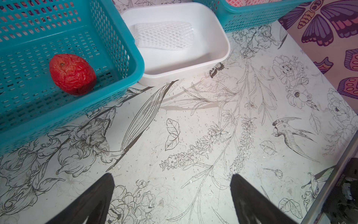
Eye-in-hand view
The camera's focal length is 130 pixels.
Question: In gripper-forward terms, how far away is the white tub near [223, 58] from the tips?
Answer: 9.4 inches in the pointing direction.

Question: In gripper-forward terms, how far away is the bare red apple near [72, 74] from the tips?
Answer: 6.0 inches in the pointing direction.

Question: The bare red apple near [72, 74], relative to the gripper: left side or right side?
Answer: It's left for the bare red apple near [72, 74].

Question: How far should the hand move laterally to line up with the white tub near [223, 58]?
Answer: 4.4 inches to the right.

